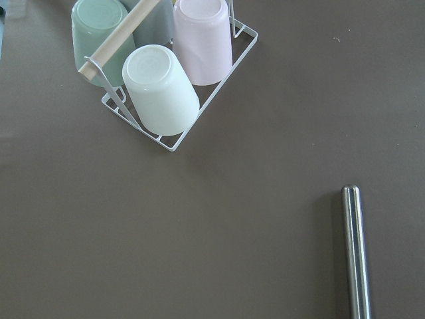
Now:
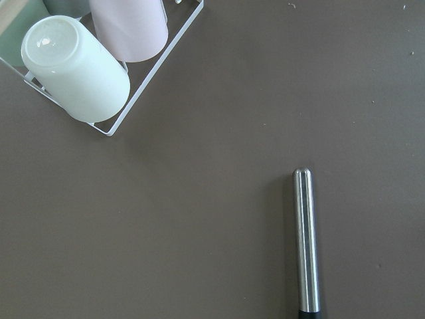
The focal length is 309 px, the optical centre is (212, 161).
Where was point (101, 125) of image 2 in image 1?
[166, 140]
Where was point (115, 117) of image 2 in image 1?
[181, 133]
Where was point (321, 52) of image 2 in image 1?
[364, 81]
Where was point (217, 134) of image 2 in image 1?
[269, 152]
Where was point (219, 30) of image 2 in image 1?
[271, 61]
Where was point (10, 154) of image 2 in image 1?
[84, 165]
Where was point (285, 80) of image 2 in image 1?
[332, 104]
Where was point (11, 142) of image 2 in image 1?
[86, 154]
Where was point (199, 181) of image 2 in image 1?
[252, 194]
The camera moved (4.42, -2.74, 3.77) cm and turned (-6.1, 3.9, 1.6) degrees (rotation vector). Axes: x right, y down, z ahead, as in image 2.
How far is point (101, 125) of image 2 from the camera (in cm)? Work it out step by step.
Same point in image 1: (166, 140)
Lens distortion: small
Corrected for the turn = (166, 140) rotated by (6.1, -3.9, -1.6) degrees = (142, 108)
Disparity in x = 142 - 101 = 41 px
Pixels from centre = 142 - 212 = -70 px
Depth = (focal length * move right - pixels from centre * move ahead) / disparity = (309 * 4.42 - (-70) * 3.77) / 41 = (1365.78 - (-263.9)) / 41 = 1629.68 / 41 = 39.7 cm
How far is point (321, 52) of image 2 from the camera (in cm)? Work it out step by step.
Same point in image 1: (364, 81)
Lens distortion: small
Corrected for the turn = (364, 81) rotated by (6.1, -3.9, -1.6) degrees = (341, 44)
Disparity in x = 341 - 321 = 20 px
Pixels from centre = 341 - 212 = 129 px
Depth = (focal length * move right - pixels from centre * move ahead) / disparity = (309 * 4.42 - 129 * 3.77) / 20 = (1365.78 - 486.33) / 20 = 879.45 / 20 = 44.0 cm
